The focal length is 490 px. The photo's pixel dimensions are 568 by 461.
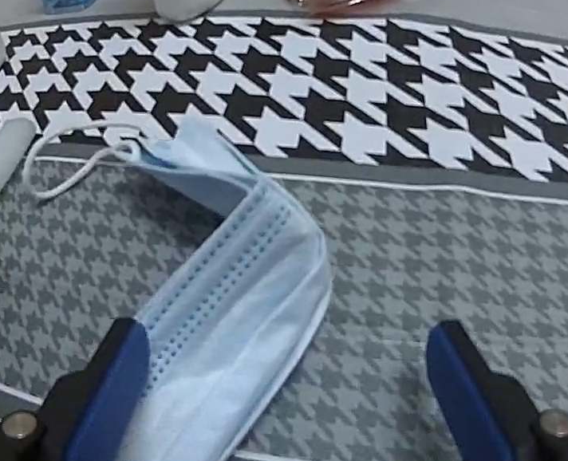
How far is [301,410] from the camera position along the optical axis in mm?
132

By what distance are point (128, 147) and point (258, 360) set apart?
122 millimetres

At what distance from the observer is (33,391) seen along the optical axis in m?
0.138

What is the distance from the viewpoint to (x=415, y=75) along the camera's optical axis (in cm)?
22.3

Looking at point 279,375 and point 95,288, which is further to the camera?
point 95,288

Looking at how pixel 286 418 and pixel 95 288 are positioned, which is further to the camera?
pixel 95 288

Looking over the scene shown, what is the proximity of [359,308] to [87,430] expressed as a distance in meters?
0.096

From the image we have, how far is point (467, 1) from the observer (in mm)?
271

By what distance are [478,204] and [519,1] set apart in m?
0.192

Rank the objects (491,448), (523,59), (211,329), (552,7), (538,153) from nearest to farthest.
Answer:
(491,448)
(211,329)
(538,153)
(523,59)
(552,7)

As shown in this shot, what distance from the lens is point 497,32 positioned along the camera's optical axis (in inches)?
9.76

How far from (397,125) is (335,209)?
0.054 metres

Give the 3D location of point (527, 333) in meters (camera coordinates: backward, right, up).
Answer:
(-0.140, 0.077, -0.034)

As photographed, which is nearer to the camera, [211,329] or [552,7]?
[211,329]

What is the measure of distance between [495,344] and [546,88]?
0.146 m

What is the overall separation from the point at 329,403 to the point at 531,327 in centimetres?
6.9

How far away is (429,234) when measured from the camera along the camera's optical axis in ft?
0.544

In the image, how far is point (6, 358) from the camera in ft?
0.476

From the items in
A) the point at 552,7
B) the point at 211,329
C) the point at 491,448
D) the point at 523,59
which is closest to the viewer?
the point at 491,448

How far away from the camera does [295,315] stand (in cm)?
12.8

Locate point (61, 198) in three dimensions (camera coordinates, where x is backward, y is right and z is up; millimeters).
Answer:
(-188, -92, 12)

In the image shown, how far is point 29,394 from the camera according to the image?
13.7 centimetres

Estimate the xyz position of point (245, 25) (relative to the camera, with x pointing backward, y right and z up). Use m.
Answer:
(-0.262, -0.022, 0.117)
